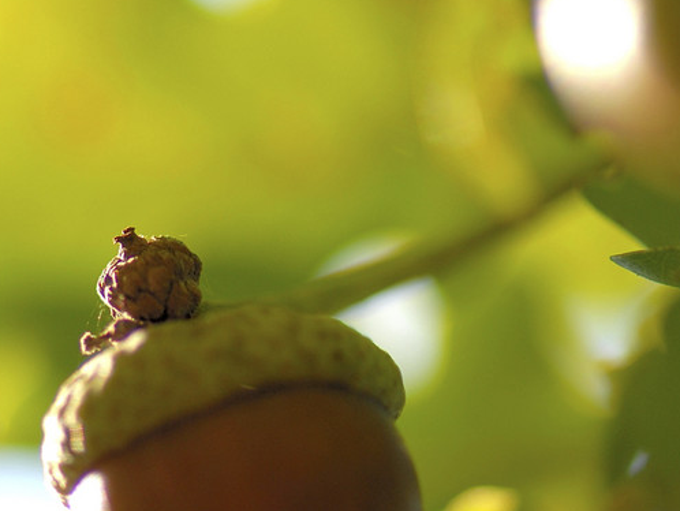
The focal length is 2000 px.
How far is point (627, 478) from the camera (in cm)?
12.7
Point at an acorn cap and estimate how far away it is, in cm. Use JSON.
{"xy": [201, 377], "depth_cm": 10.6}
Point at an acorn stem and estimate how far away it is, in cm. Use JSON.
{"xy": [425, 254], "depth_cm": 12.6}
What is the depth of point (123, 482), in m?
0.102
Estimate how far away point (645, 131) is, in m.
0.117
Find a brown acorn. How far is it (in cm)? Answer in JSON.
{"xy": [242, 495], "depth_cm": 9.8}
